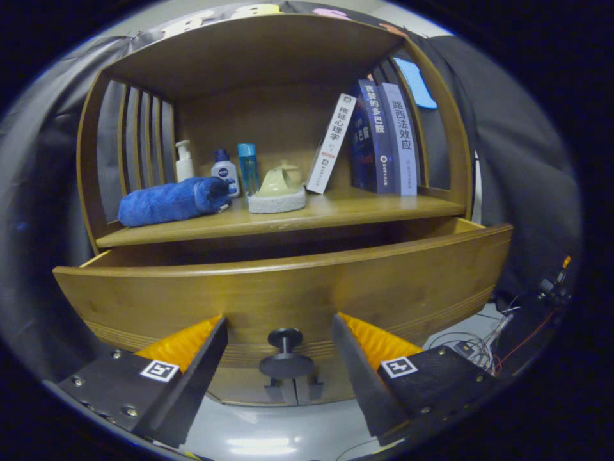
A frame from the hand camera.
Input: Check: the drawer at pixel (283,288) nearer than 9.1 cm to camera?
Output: Nope.
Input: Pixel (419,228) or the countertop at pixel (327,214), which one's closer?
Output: The countertop at pixel (327,214).
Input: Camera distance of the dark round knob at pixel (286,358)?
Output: 10.7 cm.
